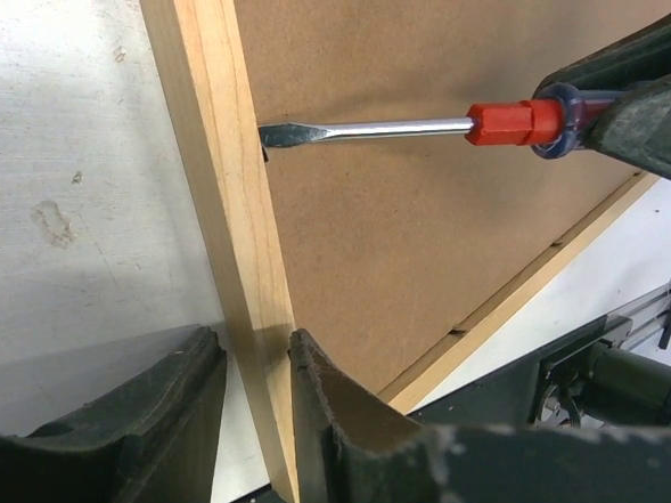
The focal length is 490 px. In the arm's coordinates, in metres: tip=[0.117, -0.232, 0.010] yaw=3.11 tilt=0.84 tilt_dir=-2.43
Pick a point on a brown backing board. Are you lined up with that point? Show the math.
Brown backing board: at (419, 217)
Spot straight below the gripper: (250, 336)
Offset right in the image: about 0.085 m
Offset up in the image: about 0.023 m
Image right, in the arm's axes = (cos(yaw), sin(yaw)) = (cos(3.11), sin(3.11)) = (-1.000, 0.032)
Image up, in the arm's axes = (-sin(yaw), cos(yaw)) = (-0.032, -1.000)
Move = offset right * image right + offset up * image up = 0.085 * (-1.000, 0.032) + 0.023 * (-0.032, -1.000) = (-0.086, -0.020) m
New position = tip + move = (0.117, -0.232) + (-0.086, -0.020) = (0.031, -0.252) m
Length of the move = sqrt((-0.086)^2 + (-0.020)^2) = 0.088 m
Lined up (within 0.02 m)? 0.088 >= 0.02, so no
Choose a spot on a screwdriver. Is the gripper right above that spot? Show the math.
Screwdriver: at (542, 122)
Spot straight below the gripper: (250, 336)
Offset right in the image: about 0.066 m
Offset up in the image: about 0.061 m
Image right, in the arm's axes = (cos(yaw), sin(yaw)) = (cos(3.11), sin(3.11)) = (-1.000, 0.032)
Image up, in the arm's axes = (-sin(yaw), cos(yaw)) = (-0.032, -1.000)
Move = offset right * image right + offset up * image up = 0.066 * (-1.000, 0.032) + 0.061 * (-0.032, -1.000) = (-0.068, -0.059) m
New position = tip + move = (0.117, -0.232) + (-0.068, -0.059) = (0.049, -0.291) m
Length of the move = sqrt((-0.068)^2 + (-0.059)^2) = 0.090 m
Lined up (within 0.02 m)? 0.090 >= 0.02, so no
